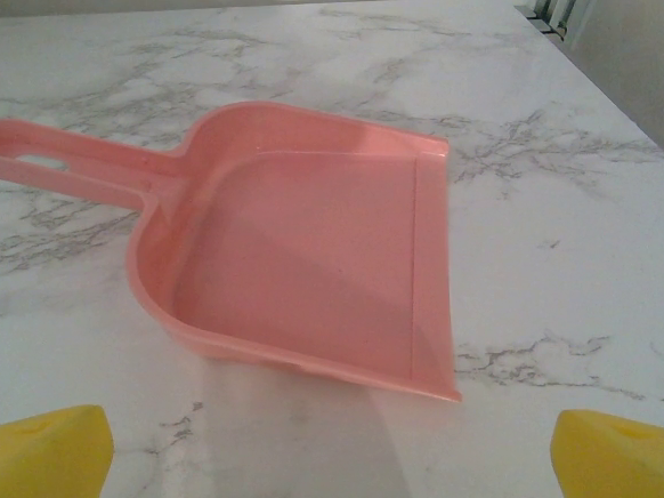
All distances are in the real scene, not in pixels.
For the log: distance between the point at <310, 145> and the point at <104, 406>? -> A string stretched from the point at <310, 145> to the point at <104, 406> would measure 6.2 inches.
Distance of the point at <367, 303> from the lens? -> The point at <367, 303> sits 7.3 inches from the camera.
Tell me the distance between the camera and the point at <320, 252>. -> As far as I can tell, the point at <320, 252> is 8.0 inches from the camera.
